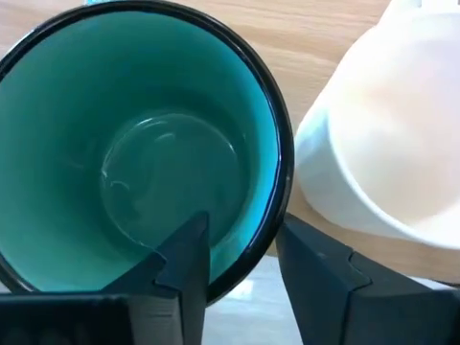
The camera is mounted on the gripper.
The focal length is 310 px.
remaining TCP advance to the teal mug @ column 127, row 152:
0.055m
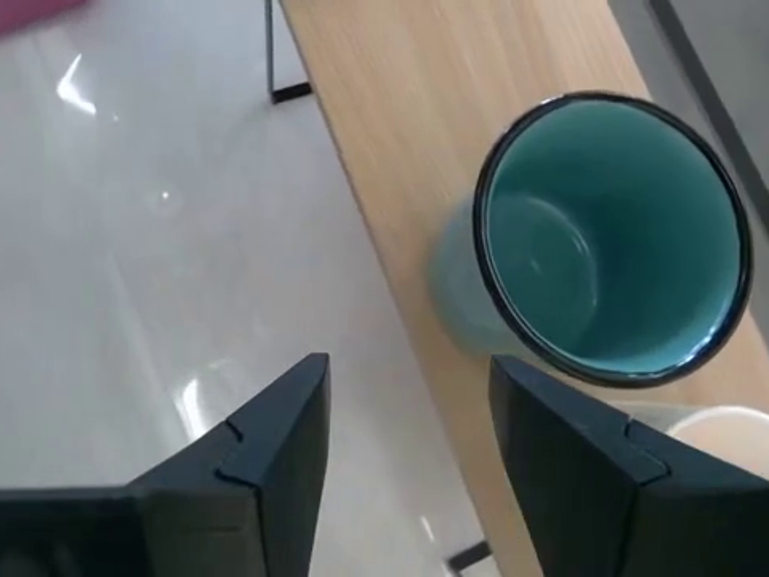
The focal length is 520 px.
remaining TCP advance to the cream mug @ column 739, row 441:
0.071m
